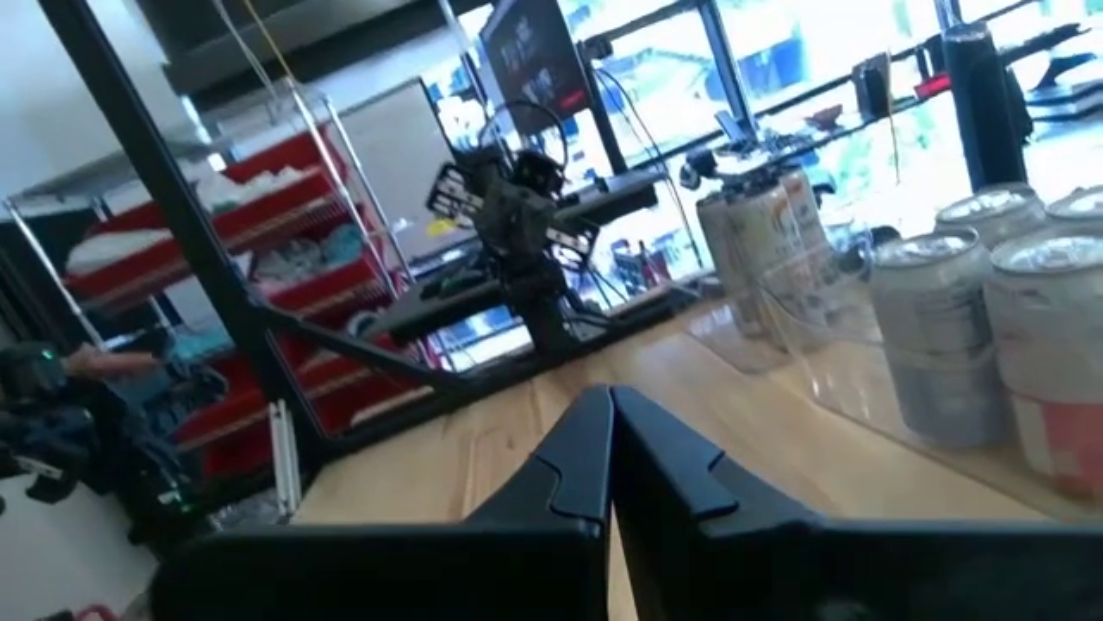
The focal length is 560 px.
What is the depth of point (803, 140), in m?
2.476
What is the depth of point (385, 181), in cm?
314.4
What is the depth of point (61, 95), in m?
2.699
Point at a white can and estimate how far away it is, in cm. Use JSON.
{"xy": [1043, 292], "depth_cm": 25.0}
